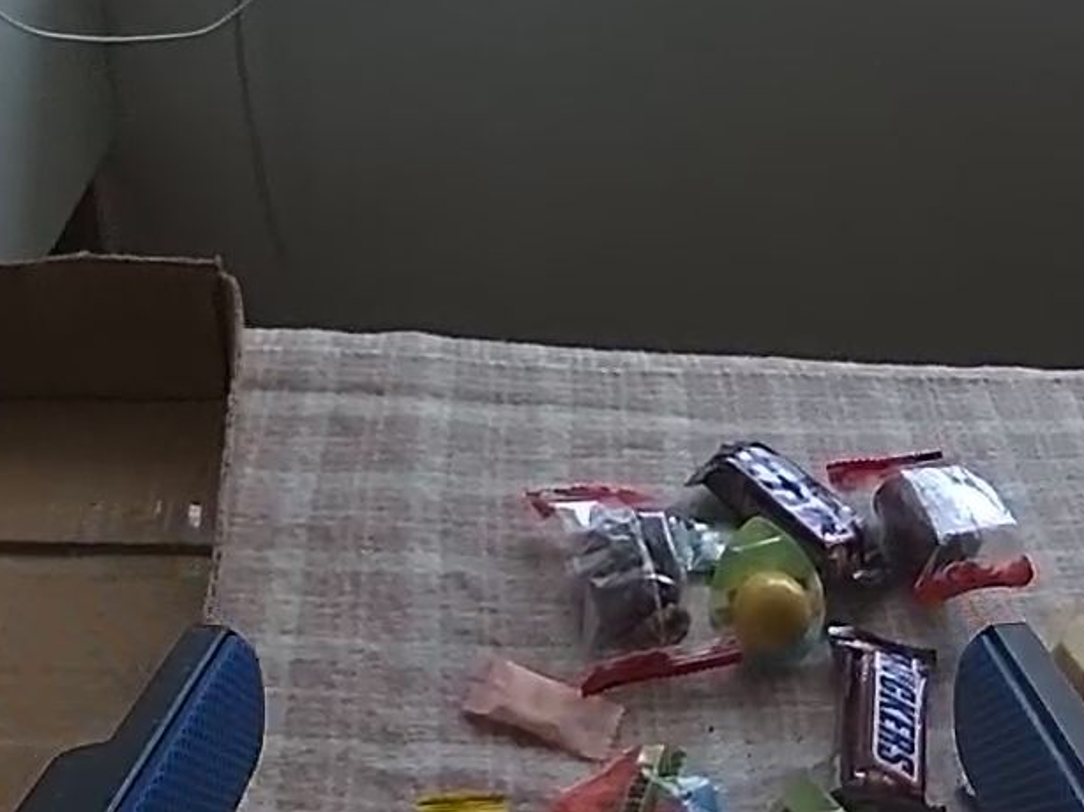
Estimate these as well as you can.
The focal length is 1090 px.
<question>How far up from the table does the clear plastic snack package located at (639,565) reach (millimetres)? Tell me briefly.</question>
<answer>It stands 29 millimeters high.</answer>
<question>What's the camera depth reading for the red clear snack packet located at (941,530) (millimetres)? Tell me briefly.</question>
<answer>It's 371 millimeters away.</answer>
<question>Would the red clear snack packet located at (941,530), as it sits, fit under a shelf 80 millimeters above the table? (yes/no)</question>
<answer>yes</answer>
